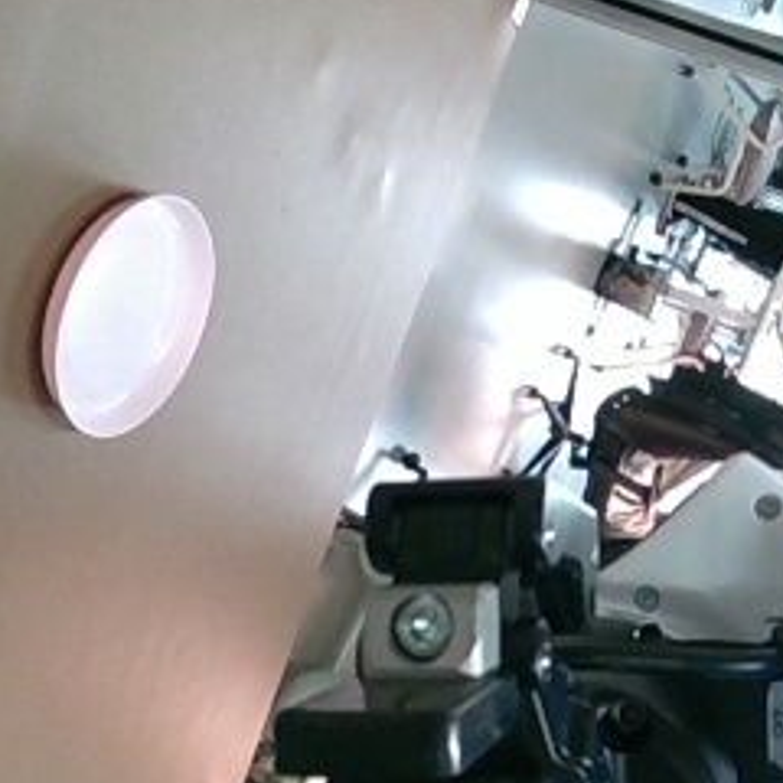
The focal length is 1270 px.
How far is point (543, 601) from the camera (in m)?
0.200
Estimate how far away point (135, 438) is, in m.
1.022
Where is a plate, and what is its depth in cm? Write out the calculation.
Location: (128, 308)
Opposite edges: (87, 431), (166, 196)
Size in pixels = √((166 − 87)² + (431 − 196)²) = 248 px
Actual size ≈ 18.1 cm
Depth = focal length × actual size ÷ size in pixels = 1270 × 18.1 ÷ 248 = 92.7 cm
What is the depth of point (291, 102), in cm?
104.4
